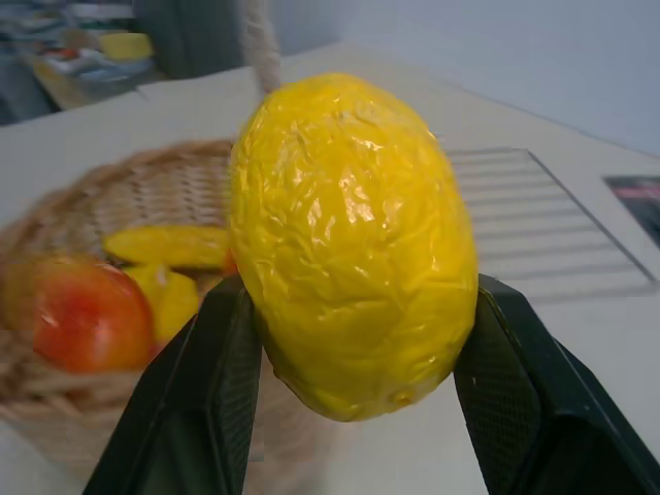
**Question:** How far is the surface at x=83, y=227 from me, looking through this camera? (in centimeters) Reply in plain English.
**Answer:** From the viewpoint of this photo, the surface at x=83, y=227 is 23.5 cm away.

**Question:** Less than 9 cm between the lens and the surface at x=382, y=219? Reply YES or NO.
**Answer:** YES

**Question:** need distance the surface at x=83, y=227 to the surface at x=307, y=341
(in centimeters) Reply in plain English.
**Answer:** The direct distance between the surface at x=83, y=227 and the surface at x=307, y=341 works out to 21.5 cm.

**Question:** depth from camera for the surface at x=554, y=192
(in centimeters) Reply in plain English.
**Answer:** The range from the camera to the surface at x=554, y=192 is 42.4 cm.

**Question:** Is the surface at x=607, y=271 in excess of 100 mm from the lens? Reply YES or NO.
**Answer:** YES

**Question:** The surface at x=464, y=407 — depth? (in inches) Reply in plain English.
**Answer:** In this image, the depth of the surface at x=464, y=407 is roughly 3.3 in.

